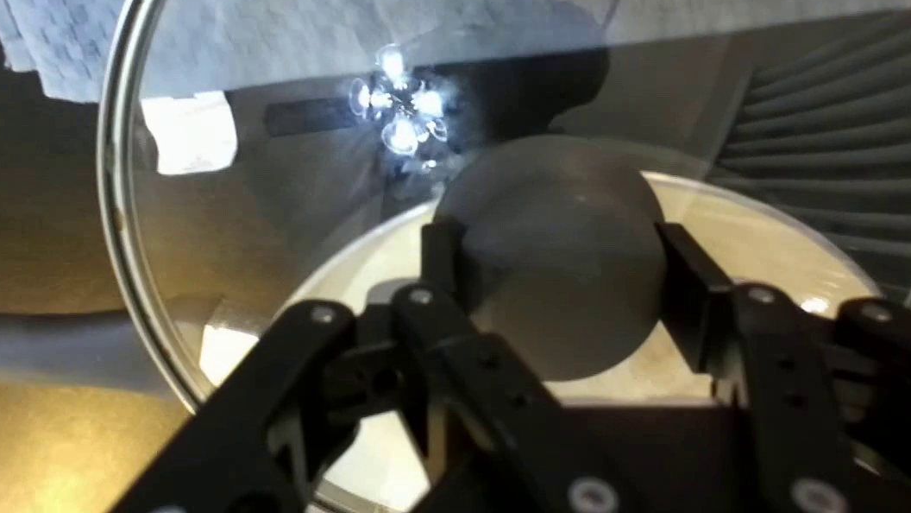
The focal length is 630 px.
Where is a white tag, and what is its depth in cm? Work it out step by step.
Location: (191, 127)
Endpoints: (154, 137), (234, 128)
Span in pixels = sqrt((234 - 154)**2 + (137 - 128)**2) = 81 px
Physical span ~ 3.5 cm
Depth = focal length * physical span / span in pixels = 630 * 3.5 / 81 = 27.2 cm
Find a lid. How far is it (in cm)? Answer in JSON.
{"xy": [368, 34], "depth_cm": 25.0}
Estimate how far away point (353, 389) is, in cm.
11.5
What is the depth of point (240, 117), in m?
0.27
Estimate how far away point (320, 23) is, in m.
0.25
